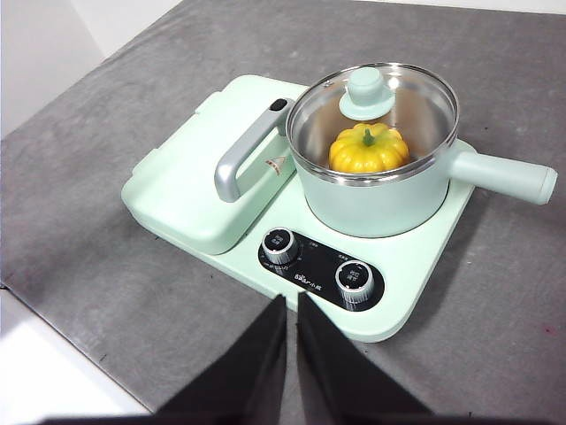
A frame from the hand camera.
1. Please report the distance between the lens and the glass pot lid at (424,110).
38.3 cm
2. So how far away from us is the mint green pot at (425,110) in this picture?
38.2 cm
